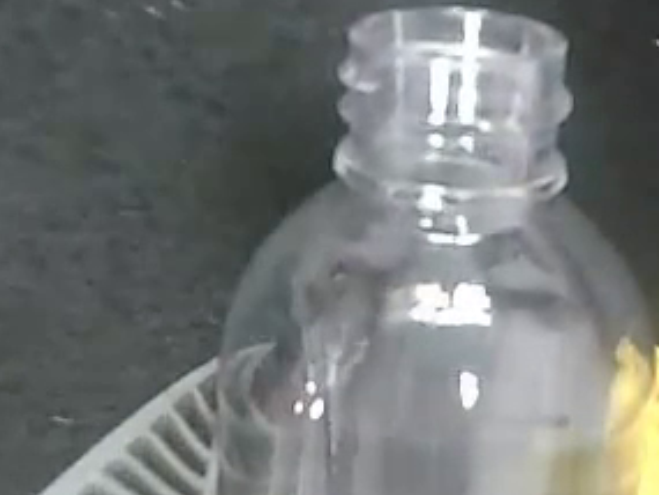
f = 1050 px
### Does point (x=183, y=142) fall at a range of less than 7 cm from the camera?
No.

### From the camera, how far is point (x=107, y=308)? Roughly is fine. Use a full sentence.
By my estimate, point (x=107, y=308) is 13 cm from the camera.

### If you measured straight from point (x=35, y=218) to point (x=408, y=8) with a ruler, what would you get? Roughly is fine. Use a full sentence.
Taking depth into account, point (x=35, y=218) and point (x=408, y=8) are 5 cm apart.

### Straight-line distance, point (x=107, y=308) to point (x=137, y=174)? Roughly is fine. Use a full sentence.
The distance from point (x=107, y=308) to point (x=137, y=174) is 2 cm.

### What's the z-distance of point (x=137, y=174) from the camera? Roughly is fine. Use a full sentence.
Along the camera's viewing axis, point (x=137, y=174) is 12 cm out.

